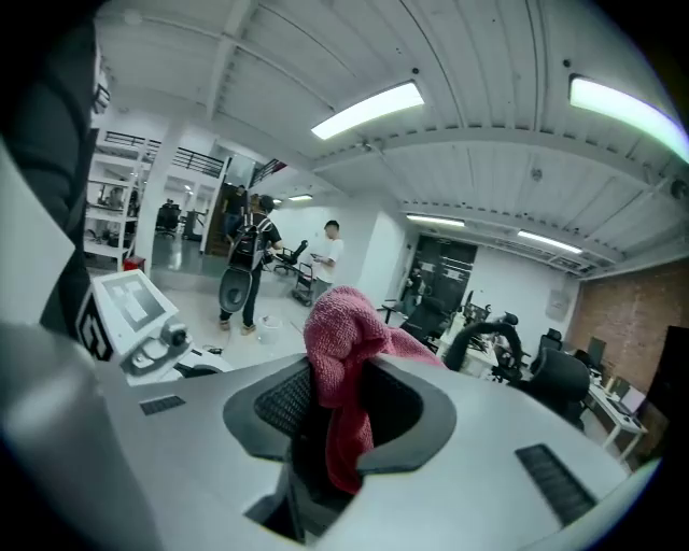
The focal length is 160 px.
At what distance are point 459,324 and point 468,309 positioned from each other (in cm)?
21.8

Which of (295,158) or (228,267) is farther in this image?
(295,158)

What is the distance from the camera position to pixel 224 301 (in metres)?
1.493

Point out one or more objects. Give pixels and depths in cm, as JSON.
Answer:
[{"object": "cloth", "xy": [339, 335], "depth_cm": 8.4}]

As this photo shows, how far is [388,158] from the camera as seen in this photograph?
219.9 centimetres

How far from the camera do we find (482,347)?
124.2cm

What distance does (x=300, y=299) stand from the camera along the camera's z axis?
11.481 feet

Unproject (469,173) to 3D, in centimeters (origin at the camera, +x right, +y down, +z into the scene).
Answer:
(185.7, -143.0, 177.3)

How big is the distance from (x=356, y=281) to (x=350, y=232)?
1155mm

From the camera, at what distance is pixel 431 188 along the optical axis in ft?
8.651

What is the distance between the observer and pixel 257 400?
0.163ft

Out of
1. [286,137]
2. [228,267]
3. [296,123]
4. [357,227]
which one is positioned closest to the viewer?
[228,267]

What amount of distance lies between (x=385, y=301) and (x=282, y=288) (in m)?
2.820

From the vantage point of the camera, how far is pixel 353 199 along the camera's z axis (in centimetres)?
379.1

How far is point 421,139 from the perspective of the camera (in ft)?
4.741

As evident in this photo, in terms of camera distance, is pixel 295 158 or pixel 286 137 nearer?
pixel 286 137

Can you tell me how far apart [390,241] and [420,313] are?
7.282ft

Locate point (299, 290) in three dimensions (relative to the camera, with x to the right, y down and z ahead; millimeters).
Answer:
(-942, 397, 3599)
